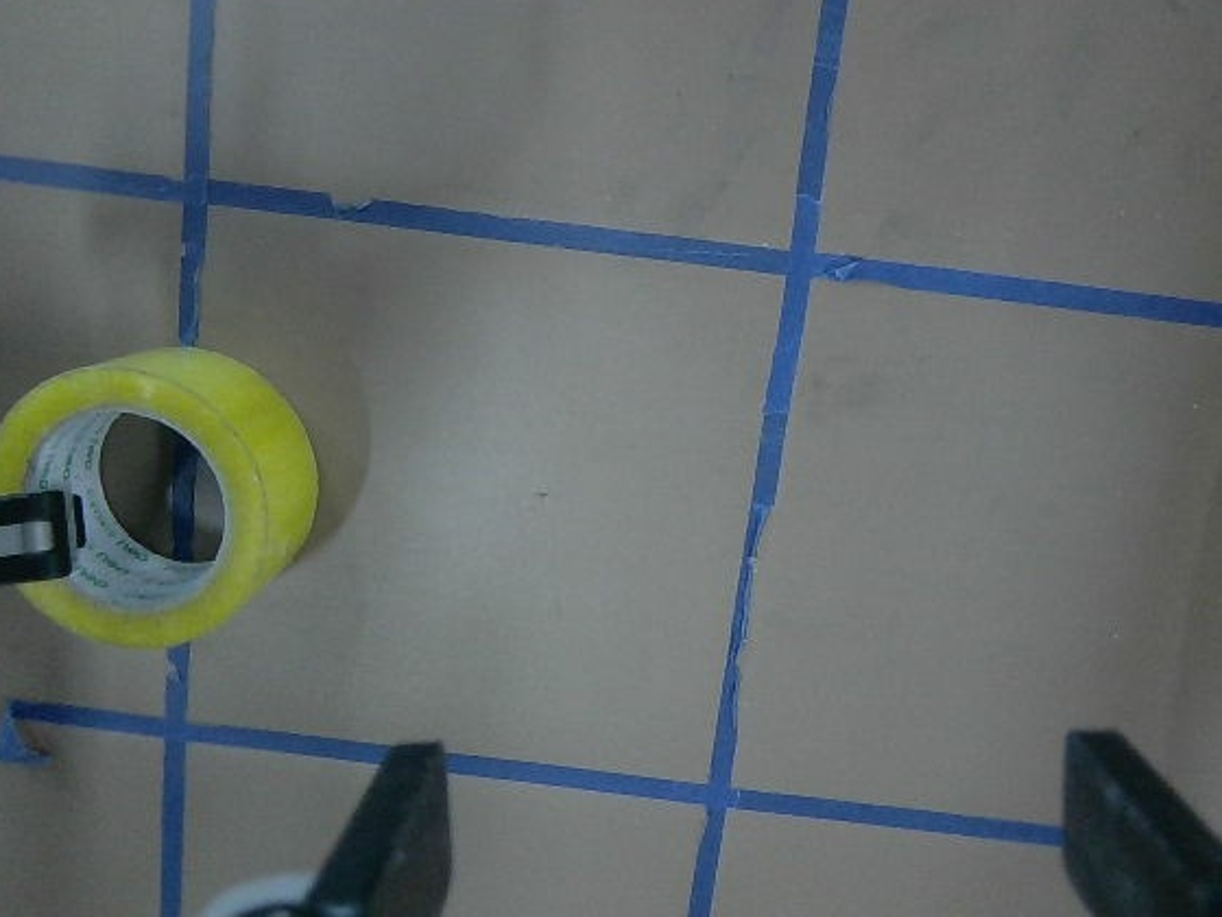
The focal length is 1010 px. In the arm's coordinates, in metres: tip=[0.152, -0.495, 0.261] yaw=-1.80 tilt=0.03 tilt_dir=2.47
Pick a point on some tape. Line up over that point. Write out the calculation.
Tape: pixel (129, 594)
Going straight down, the gripper lands at: (715, 454)
Error right in the picture ≈ -0.235 m
Error up in the picture ≈ -0.048 m
Picture right, in the arm's axes = (cos(yaw), sin(yaw)) = (cos(-1.80), sin(-1.80)) = (-0.227, -0.974)
Picture up, in the arm's axes = (-sin(yaw), cos(yaw)) = (0.974, -0.227)
Move = error right · picture right + error up · picture up = -0.235 · (-0.227, -0.974) + (-0.048) · (0.974, -0.227) = (0.007, 0.240) m
New position = tip + move = (0.152, -0.495) + (0.007, 0.240) = (0.159, -0.255) m
Distance to move = √(0.007² + 0.240²) = 0.240 m
Lined up before moving (within 0.02 m)? 0.240 ≥ 0.02, so no
